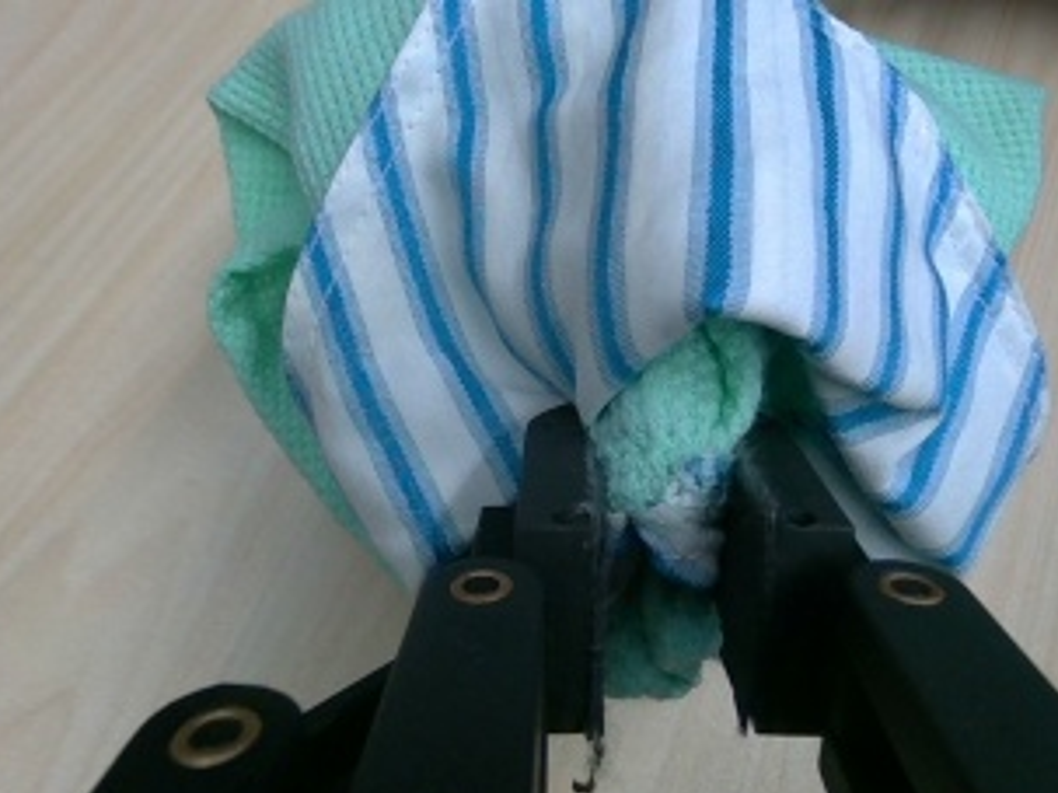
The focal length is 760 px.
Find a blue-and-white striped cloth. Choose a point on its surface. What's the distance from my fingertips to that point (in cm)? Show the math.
Where the fingertips would meet: at (647, 469), depth ≈ 11.4 cm
Blue-and-white striped cloth: at (665, 193), depth ≈ 7.7 cm
Ahead = object depth - fingertip depth = 7.7 - 11.4 = -3.7 cm
Right of the fingertips ≈ -0.1 cm
Down from the fingertips ≈ -3.0 cm
Straight-line distance = sqrt(ahead^2 + right^2 + down^2) = sqrt((-3.7)^2 + (-0.1)^2 + (-3.0)^2) = 4.8 cm
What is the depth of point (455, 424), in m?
0.10
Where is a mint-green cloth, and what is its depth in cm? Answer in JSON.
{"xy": [682, 420], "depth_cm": 8.7}
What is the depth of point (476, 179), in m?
0.09
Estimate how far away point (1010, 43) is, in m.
0.28
